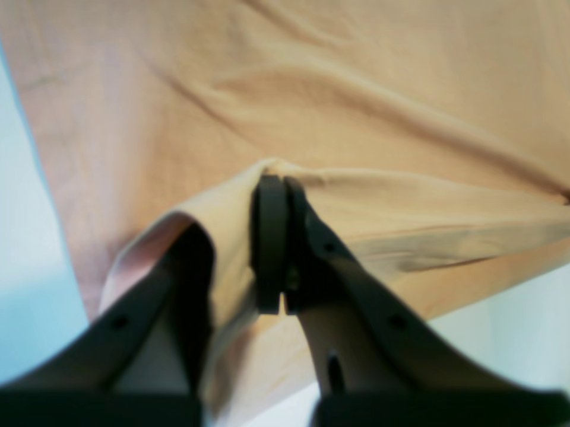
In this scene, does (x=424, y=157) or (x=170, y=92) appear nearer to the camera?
(x=170, y=92)

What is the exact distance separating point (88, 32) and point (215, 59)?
0.244 ft

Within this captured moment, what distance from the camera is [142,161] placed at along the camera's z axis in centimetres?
18.2

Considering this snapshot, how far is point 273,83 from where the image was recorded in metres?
0.22

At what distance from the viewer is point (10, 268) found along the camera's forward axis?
15.2 centimetres

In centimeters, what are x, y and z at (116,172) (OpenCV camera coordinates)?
(-9.5, -2.3, 17.6)

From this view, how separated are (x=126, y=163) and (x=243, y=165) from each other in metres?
0.07

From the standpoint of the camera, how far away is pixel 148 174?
0.598 ft

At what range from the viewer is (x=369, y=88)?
0.806 feet

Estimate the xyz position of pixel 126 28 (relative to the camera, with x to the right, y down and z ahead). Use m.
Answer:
(-0.095, -0.111, 0.188)

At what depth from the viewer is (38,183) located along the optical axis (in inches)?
6.36

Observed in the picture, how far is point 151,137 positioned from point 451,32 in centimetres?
27.4

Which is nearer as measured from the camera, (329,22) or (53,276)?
(53,276)

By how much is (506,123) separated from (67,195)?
361 millimetres

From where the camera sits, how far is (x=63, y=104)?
0.17 metres

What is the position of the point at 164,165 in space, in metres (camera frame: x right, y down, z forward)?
(-0.072, -0.028, 0.187)

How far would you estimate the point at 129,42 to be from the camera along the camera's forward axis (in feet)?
0.61

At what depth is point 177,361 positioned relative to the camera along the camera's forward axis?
2.95 inches

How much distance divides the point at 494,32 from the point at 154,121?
327mm

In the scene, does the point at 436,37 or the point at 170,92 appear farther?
the point at 436,37

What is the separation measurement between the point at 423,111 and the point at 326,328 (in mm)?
231
